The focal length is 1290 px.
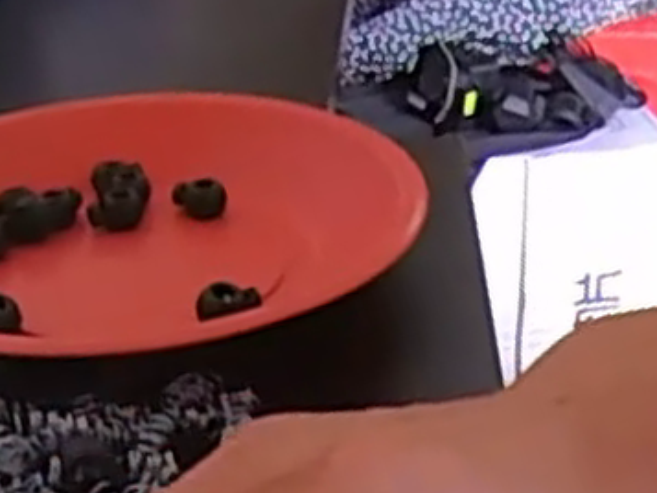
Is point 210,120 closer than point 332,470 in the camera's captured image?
No

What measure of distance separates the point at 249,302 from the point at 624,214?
100.1cm

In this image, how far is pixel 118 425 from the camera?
0.334 m

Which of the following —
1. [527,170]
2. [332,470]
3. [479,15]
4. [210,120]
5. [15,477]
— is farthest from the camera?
[479,15]

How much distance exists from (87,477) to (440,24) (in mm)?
1387

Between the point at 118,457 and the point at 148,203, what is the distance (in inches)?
6.50

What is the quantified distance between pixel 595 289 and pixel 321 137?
3.054 feet

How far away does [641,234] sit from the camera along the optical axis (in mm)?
1357

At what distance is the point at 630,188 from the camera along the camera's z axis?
4.373ft

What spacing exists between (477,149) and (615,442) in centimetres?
110.7

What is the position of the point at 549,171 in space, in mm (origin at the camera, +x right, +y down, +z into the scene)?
(217, -74, 1296)

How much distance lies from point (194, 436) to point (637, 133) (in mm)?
1072

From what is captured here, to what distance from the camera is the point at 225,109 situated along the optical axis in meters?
0.493

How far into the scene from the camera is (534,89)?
134.8 cm

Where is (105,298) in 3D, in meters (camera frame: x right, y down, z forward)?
(-0.077, 0.018, 0.442)

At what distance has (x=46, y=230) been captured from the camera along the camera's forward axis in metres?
0.451

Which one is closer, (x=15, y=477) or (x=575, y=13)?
(x=15, y=477)

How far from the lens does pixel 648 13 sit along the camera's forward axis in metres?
1.734

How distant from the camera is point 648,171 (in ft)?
4.375

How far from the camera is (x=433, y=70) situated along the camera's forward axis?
1345mm

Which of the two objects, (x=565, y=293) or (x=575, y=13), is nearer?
(x=565, y=293)

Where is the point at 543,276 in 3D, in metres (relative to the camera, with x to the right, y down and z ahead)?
(0.216, 0.030, 1.330)

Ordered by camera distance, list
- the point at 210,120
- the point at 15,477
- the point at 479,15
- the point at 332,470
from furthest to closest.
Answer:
the point at 479,15 → the point at 210,120 → the point at 15,477 → the point at 332,470
